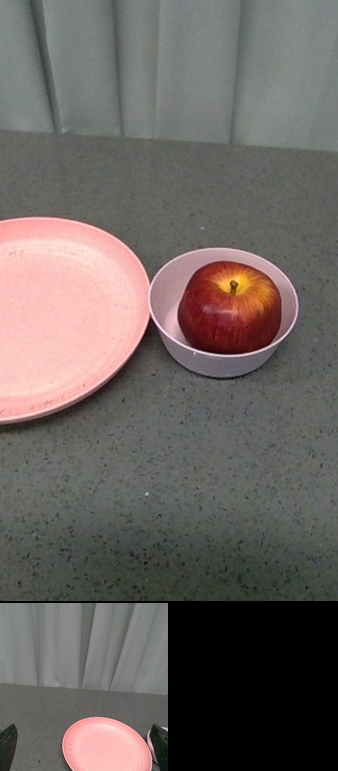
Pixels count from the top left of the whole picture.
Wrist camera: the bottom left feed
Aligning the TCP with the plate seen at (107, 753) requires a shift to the right.
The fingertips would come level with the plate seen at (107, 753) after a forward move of 214 millimetres.
